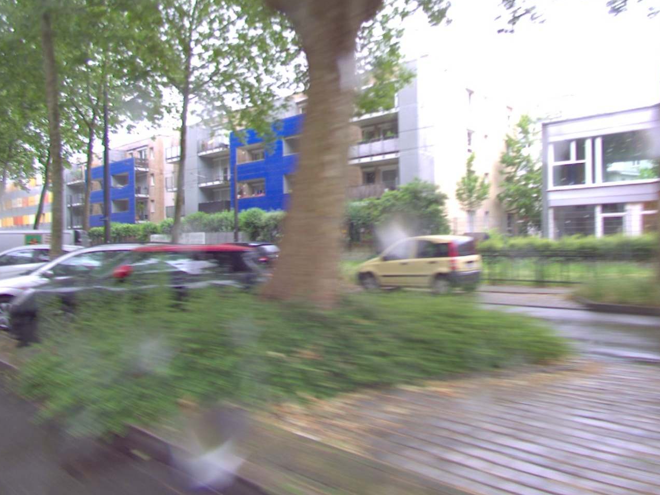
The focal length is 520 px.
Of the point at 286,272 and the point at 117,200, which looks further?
the point at 117,200

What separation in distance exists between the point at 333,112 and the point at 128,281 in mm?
3261

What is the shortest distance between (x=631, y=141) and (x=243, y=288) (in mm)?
25691

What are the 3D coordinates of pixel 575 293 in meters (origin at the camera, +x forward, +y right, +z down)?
(10.54, 5.16, 0.95)

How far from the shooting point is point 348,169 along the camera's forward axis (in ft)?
120

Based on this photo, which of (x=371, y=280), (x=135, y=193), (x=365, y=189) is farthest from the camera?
(x=135, y=193)

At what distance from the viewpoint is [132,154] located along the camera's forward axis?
195 ft

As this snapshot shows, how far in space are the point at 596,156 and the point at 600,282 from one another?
18.9 meters

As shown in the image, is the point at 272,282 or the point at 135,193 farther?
the point at 135,193

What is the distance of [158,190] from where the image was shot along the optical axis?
183ft

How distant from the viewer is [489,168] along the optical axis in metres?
37.5

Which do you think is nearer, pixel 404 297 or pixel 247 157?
pixel 404 297

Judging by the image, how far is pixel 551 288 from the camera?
11.6 m

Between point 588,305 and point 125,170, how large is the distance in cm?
5631

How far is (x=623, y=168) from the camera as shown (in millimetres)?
25296

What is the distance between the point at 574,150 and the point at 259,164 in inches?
926

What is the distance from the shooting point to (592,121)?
2619 centimetres

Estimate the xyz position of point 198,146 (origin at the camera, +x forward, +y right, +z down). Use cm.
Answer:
(4750, -1182, -891)

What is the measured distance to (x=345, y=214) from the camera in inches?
1186

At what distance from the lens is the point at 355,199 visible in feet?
102

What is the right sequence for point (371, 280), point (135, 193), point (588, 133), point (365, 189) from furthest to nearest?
1. point (135, 193)
2. point (365, 189)
3. point (588, 133)
4. point (371, 280)

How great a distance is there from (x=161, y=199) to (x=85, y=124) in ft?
72.1

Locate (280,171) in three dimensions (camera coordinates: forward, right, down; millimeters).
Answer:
(39226, -3669, -5626)
